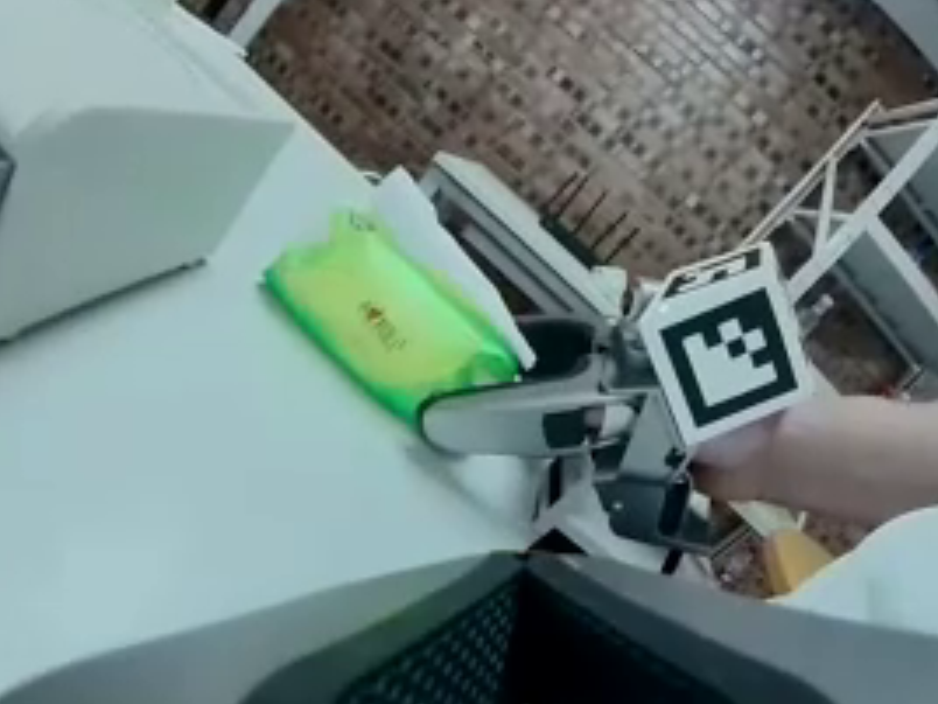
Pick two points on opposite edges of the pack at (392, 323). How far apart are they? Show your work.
True size: about 11.3 cm
Edges: (304, 243), (467, 392)
Apparent size = sqrt((467 - 304)^2 + (392 - 243)^2) = 221 px
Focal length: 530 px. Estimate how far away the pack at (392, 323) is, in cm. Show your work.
Depth = focal length * true size / apparent size = 530 * 11.3 / 221 = 27.1 cm
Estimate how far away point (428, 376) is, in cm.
26.1
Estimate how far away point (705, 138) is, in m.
1.94
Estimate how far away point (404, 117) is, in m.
2.06
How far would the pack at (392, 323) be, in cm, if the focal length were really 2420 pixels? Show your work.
Depth = focal length * true size / apparent size = 2420 * 11.3 / 221 = 123.7 cm
